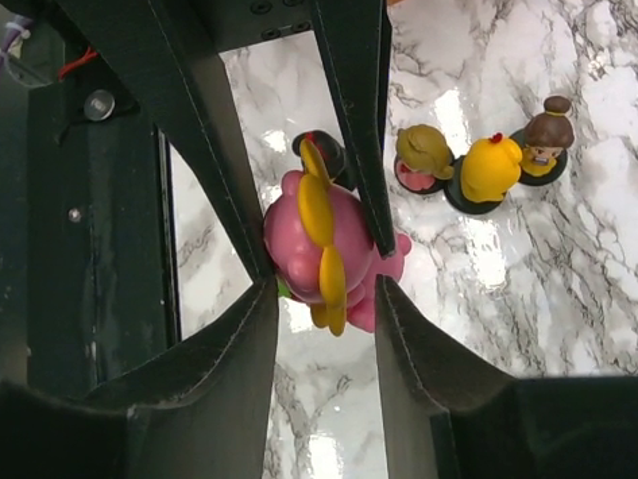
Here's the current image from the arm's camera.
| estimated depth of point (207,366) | 9 centimetres. |
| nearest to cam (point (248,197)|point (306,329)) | Point (248,197). |
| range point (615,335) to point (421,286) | 14 centimetres. |
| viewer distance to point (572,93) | 39 centimetres. |
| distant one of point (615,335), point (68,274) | Point (68,274). |
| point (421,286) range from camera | 39 centimetres. |
